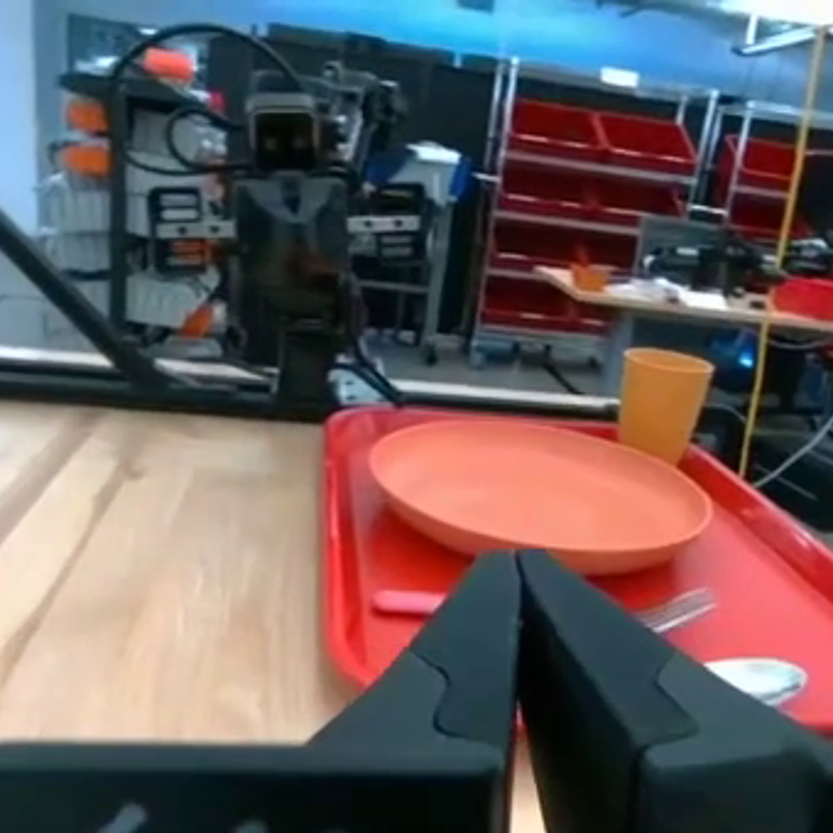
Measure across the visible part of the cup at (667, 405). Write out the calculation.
Real span ≈ 6.7 cm
Opposite edges: (620, 394), (696, 413)
Span in pixels = √((696 − 620)² + (413 − 394)²) = 78 px
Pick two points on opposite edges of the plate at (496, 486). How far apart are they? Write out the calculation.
Real span ≈ 23.8 cm
Opposite edges: (371, 464), (706, 526)
Span in pixels = √((706 − 371)² + (526 − 464)²) = 341 px
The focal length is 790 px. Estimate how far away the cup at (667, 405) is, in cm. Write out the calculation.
Distance = focal length × real span ÷ span in pixels = 790 × 6.7 ÷ 78 = 67.9 cm
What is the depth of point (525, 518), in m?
0.582
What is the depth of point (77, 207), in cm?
248.6
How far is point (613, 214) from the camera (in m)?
4.382
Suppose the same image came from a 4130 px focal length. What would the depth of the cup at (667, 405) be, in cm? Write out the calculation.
Distance = focal length × real span ÷ span in pixels = 4130 × 6.7 ÷ 78 = 354.8 cm
